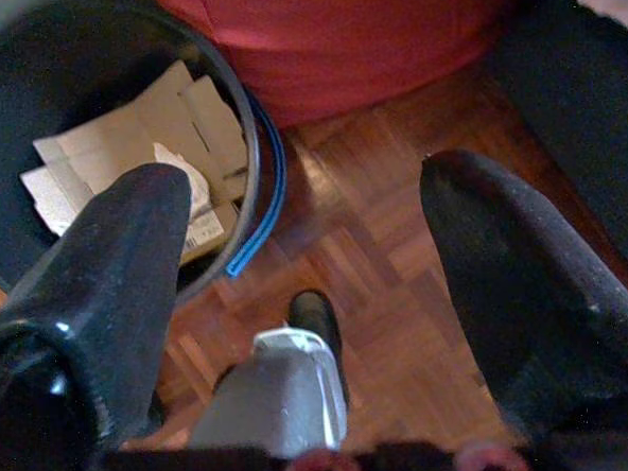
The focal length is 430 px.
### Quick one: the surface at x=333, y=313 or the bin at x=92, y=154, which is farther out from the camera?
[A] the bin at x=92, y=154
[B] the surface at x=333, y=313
[B] the surface at x=333, y=313

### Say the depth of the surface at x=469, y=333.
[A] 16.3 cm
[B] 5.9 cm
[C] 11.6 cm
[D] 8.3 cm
[D] 8.3 cm

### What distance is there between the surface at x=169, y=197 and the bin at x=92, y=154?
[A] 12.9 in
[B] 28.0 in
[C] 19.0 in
[C] 19.0 in

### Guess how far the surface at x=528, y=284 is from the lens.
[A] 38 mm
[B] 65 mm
[B] 65 mm

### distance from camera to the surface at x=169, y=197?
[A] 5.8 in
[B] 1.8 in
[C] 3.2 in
[C] 3.2 in

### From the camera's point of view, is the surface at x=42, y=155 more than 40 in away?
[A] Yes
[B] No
[B] No

